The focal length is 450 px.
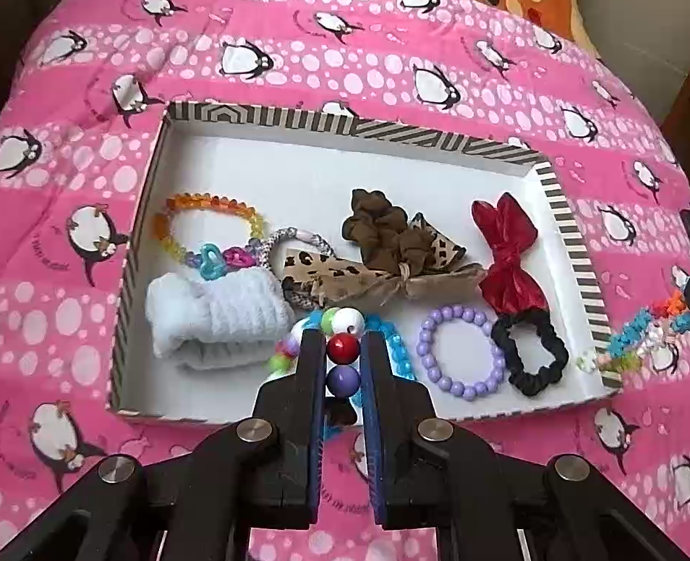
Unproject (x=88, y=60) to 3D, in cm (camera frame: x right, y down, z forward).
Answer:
(-23.4, -19.5, 32.0)

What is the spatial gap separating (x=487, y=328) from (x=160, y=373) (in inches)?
8.55

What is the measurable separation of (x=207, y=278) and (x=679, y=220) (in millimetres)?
554

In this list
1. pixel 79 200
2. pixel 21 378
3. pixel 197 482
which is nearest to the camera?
pixel 197 482

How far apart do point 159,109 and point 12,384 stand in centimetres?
24.6

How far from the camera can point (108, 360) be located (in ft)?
0.781

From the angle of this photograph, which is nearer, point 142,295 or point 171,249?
point 142,295

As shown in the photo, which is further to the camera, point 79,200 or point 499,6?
point 499,6

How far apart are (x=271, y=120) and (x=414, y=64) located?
7.43 inches

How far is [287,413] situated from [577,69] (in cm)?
61.4

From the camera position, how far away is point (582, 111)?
0.469 m

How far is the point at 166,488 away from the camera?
0.066 m

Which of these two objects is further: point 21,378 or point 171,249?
point 171,249

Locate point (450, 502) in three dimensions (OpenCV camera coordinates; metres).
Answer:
(0.016, 0.035, 0.062)

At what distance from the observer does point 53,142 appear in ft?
0.923

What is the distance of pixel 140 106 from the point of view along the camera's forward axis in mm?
329

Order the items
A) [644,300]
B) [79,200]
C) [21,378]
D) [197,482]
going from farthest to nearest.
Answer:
[644,300]
[79,200]
[21,378]
[197,482]

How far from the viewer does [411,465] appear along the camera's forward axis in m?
0.075

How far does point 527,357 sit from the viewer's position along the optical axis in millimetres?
307

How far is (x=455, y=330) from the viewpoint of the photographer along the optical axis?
0.303m

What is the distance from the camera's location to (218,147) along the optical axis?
0.327 metres

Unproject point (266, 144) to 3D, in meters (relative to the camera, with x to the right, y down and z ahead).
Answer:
(-0.062, -0.107, 0.338)

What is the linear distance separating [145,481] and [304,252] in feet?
0.708
